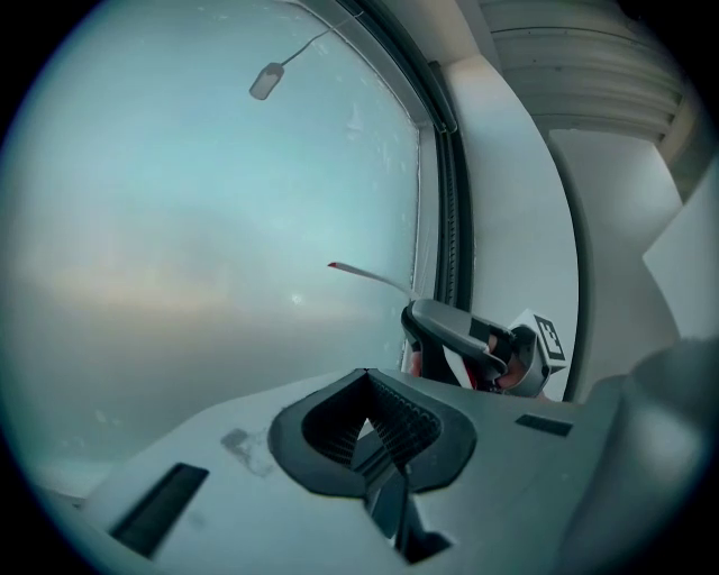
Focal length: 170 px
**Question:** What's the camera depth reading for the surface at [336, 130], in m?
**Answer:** 0.179 m.

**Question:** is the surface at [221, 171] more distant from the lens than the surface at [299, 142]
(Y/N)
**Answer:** N.

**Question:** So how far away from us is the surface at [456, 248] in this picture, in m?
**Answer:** 0.333 m.

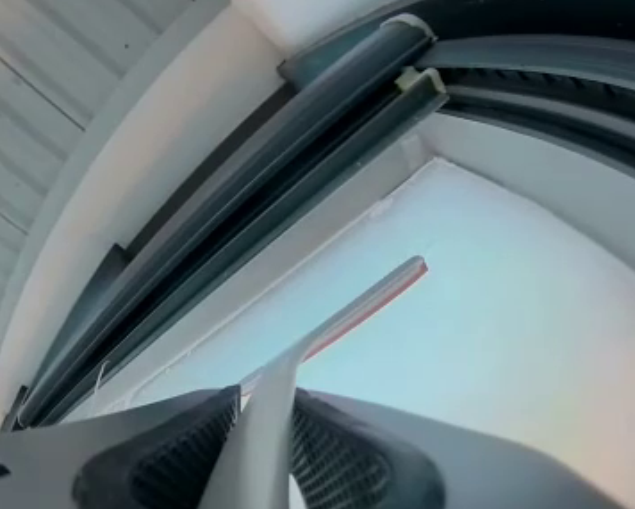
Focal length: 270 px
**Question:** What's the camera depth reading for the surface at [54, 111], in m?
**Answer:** 0.746 m.

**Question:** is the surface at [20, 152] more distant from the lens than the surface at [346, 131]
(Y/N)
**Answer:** Y.

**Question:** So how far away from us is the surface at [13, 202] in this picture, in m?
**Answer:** 0.852 m.

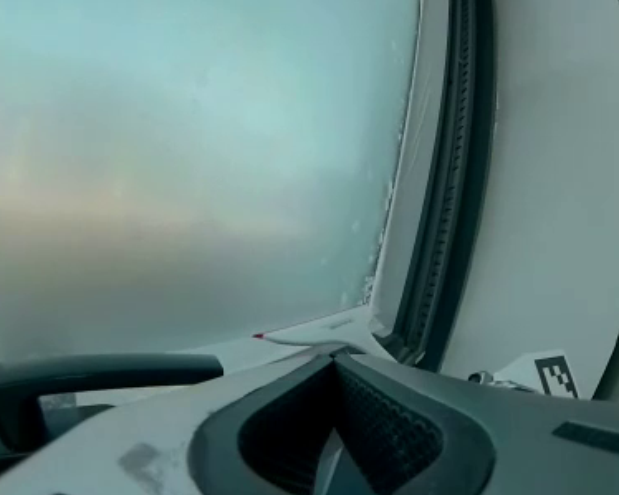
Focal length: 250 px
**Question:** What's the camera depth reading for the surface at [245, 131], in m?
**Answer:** 0.165 m.

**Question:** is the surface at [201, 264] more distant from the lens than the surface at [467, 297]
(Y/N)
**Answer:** N.

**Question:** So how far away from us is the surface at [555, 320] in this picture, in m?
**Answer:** 0.258 m.

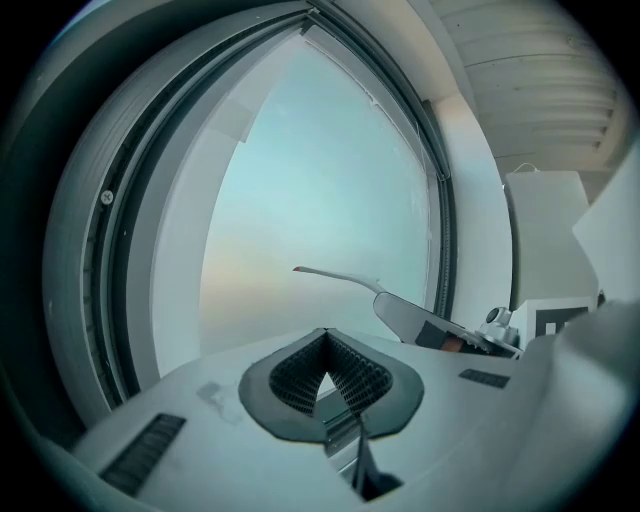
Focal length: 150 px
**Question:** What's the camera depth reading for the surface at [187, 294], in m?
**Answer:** 0.110 m.

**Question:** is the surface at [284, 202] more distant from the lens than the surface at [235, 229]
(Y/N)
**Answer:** Y.

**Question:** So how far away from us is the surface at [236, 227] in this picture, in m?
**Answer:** 0.141 m.

